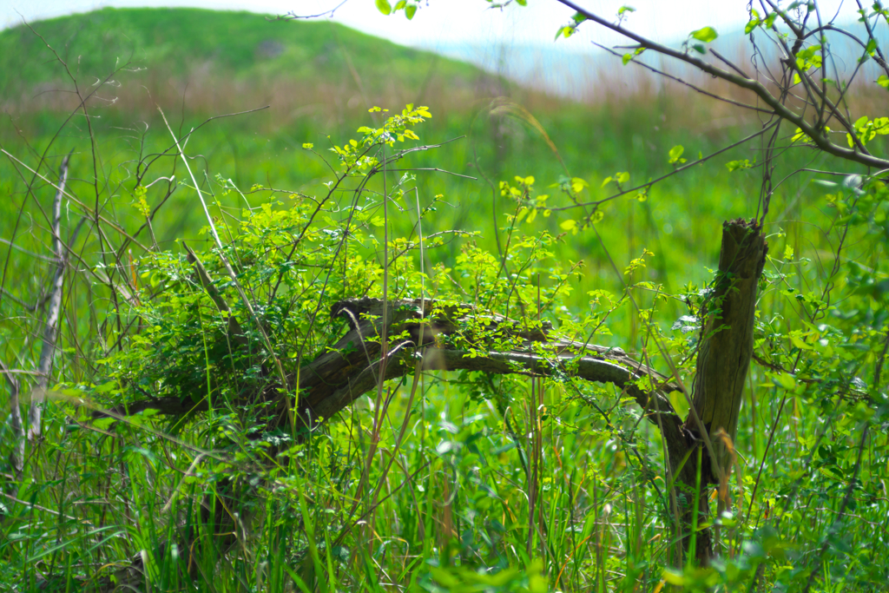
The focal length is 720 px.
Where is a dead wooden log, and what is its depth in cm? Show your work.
Location: (724, 365)
Edges: (697, 557), (745, 221)
Apparent size = sqrt((745 - 697)^2 + (557 - 221)^2) = 339 px
True size: about 95.0 cm
Depth = focal length * true size / apparent size = 720 * 95.0 / 339 = 201.8 cm
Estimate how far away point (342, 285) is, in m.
2.223
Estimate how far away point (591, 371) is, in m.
2.108
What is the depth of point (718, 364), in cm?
204.9
